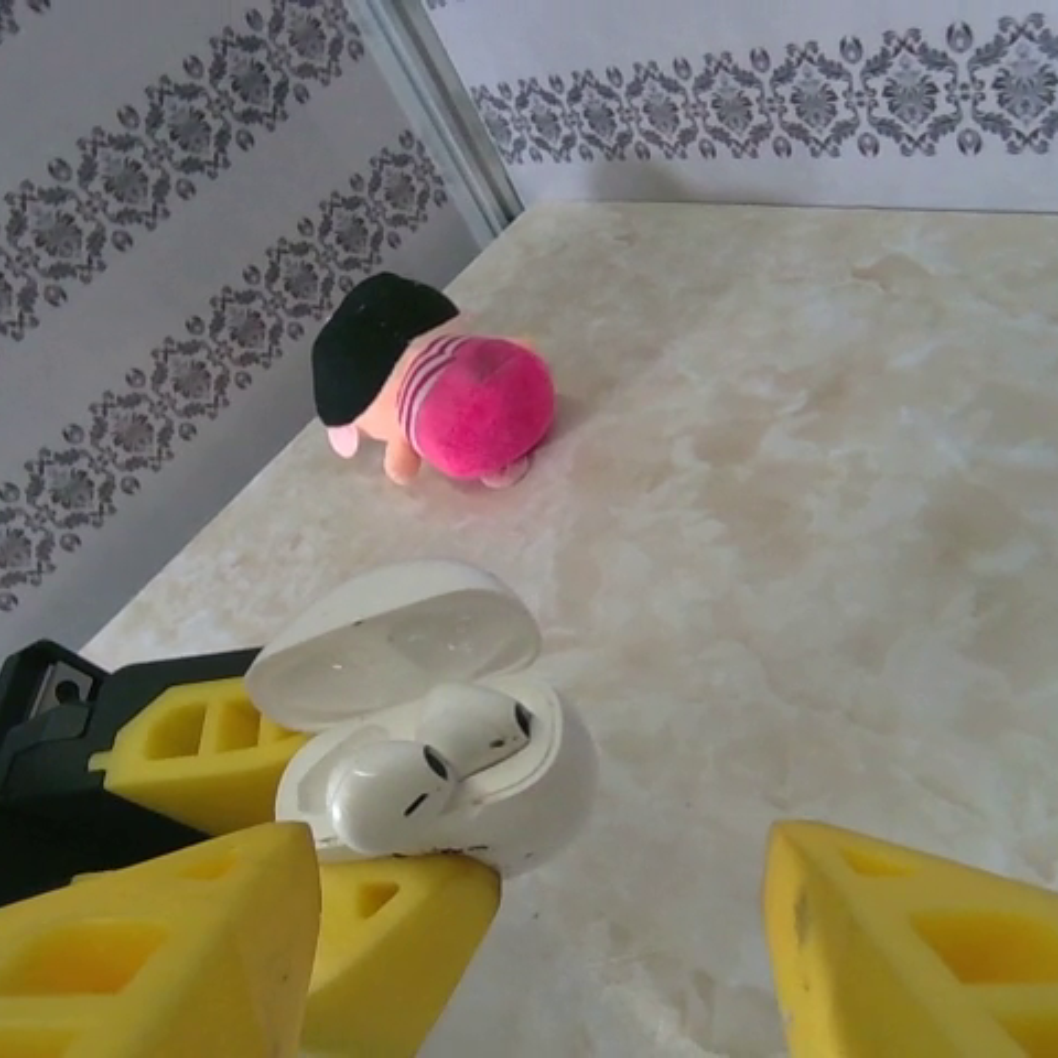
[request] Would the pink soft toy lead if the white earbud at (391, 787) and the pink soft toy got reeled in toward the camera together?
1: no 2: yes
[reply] 1
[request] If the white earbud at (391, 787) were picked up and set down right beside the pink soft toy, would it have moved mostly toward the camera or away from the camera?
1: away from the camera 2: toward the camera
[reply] 1
